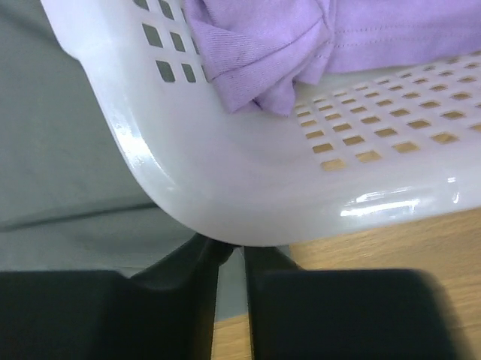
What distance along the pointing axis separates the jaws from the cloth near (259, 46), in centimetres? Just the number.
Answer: 3.4
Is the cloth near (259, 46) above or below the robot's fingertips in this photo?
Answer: Above.
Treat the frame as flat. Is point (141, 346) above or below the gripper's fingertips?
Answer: Below.
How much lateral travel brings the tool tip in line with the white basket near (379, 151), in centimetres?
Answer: right: 4.5
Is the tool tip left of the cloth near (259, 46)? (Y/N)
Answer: Y.
